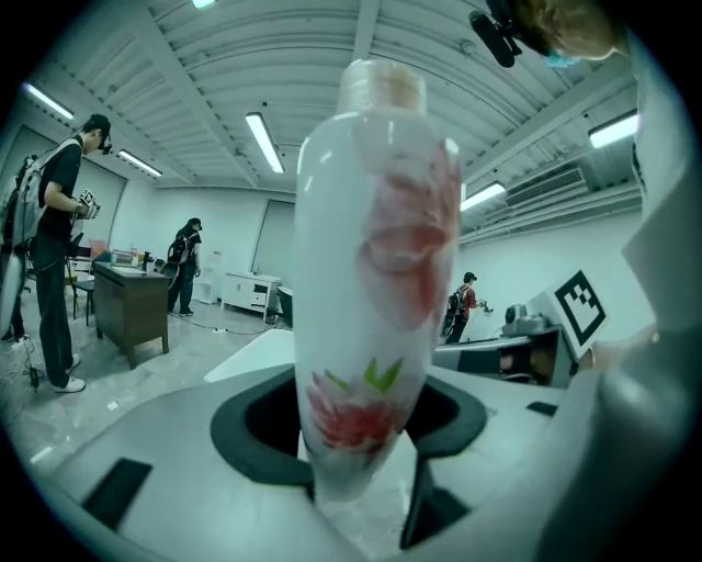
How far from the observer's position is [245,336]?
2.124 meters

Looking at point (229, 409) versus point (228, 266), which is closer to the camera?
point (229, 409)

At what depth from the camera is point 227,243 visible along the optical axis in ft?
10.871

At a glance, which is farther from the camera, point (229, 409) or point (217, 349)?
point (217, 349)

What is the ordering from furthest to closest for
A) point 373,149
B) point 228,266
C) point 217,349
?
point 228,266 > point 217,349 > point 373,149

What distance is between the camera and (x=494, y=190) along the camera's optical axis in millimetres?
1722

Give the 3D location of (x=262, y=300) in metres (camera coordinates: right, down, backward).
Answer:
(-1.712, 0.382, -2.983)

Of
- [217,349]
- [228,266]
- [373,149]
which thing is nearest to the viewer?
[373,149]

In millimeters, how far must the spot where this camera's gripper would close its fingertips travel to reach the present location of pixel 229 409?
85

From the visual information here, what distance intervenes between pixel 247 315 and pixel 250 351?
2.714m

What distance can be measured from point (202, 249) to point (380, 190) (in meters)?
4.774

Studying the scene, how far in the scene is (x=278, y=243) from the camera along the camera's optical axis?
142.42 inches

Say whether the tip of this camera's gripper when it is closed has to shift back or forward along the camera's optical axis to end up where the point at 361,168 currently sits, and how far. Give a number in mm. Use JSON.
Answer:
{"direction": "back", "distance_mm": 71}

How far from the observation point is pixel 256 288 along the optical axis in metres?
2.976

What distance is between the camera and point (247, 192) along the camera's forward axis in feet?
11.248

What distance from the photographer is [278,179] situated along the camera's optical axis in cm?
323.1

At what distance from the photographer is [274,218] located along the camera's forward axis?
362.0cm

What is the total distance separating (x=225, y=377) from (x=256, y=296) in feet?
9.106

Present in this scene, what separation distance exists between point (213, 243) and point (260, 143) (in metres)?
2.741

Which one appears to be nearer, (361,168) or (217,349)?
(361,168)

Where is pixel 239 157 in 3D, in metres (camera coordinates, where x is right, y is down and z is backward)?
(-2.056, -2.279, -2.298)

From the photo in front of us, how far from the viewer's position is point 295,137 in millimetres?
1954

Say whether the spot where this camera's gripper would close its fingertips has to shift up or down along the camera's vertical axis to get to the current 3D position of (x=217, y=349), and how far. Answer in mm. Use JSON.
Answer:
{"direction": "down", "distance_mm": 760}

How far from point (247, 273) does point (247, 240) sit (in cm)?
90.2

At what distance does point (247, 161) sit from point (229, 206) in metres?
1.328

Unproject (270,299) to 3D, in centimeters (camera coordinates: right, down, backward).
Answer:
(-159.5, 36.8, -308.1)

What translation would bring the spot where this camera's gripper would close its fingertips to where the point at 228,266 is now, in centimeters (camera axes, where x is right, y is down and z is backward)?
(-281.6, -38.4, -318.9)
